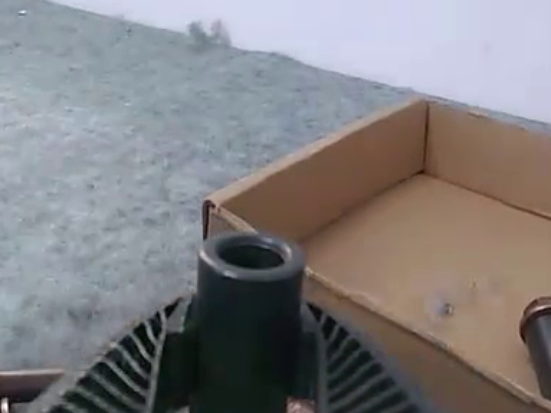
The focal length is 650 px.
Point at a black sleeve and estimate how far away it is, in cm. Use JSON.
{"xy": [246, 308], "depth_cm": 10.4}
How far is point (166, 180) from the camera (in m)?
0.326
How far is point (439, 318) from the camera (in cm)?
24.7
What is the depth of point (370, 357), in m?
0.101
